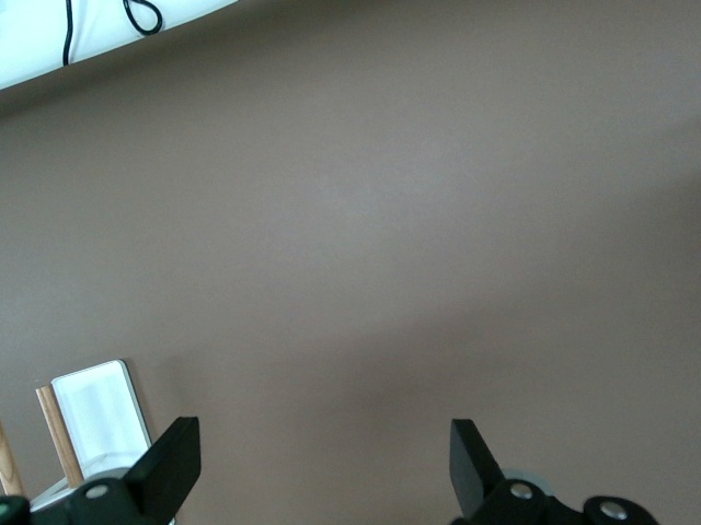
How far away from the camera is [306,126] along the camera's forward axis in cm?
52.8

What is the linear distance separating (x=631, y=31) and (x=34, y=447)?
3.047 ft

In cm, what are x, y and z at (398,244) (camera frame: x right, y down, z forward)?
(5.4, -2.8, 52.1)

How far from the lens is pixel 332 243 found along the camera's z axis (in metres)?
0.530

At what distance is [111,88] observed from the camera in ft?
1.819

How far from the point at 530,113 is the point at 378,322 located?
30.9 cm

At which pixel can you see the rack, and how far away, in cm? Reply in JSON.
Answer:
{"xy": [99, 410], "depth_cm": 57.1}

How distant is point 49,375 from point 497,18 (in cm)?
74.2

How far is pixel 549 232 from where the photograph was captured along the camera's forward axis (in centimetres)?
50.1

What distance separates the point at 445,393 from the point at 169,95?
51.7 centimetres

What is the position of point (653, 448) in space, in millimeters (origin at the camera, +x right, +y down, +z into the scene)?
(353, 215, 496)

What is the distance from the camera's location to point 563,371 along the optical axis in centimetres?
50.5

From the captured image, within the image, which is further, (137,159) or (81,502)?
(137,159)

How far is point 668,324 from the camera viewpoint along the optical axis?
49.0cm

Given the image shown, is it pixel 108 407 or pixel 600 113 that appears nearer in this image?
pixel 600 113

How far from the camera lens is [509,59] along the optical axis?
19.64 inches

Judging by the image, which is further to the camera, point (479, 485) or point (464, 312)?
point (464, 312)

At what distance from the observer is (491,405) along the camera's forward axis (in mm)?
515
